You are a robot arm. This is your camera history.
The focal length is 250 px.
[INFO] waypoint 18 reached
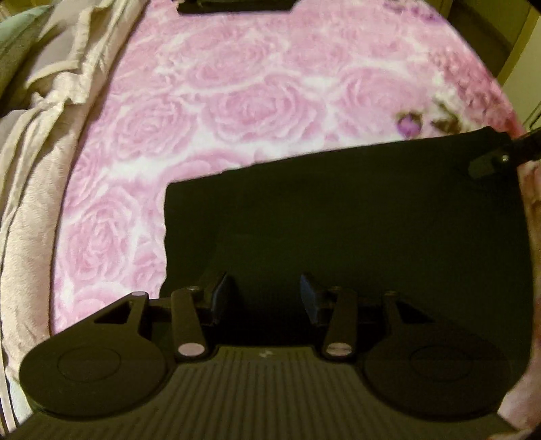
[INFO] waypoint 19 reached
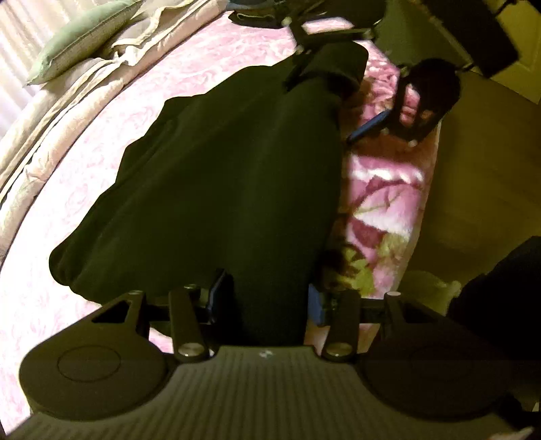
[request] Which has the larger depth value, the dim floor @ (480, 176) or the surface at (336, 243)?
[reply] dim floor @ (480, 176)
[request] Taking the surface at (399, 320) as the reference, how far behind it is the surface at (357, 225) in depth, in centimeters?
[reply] 13.2
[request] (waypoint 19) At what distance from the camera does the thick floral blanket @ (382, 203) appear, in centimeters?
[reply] 20.2
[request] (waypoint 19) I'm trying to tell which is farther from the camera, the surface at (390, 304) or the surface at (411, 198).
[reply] surface at (411, 198)
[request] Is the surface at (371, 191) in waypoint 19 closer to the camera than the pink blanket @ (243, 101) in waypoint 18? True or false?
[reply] True.
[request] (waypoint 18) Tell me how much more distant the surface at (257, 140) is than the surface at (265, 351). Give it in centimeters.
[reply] 17.9
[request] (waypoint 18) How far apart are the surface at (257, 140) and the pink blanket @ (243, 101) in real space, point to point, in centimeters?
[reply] 6.0
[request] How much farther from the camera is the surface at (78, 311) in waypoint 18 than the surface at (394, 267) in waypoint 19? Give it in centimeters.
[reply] 4.4
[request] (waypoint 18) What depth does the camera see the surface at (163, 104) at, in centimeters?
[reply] 27.5
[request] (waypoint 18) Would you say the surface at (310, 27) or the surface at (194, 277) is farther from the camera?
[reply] surface at (310, 27)
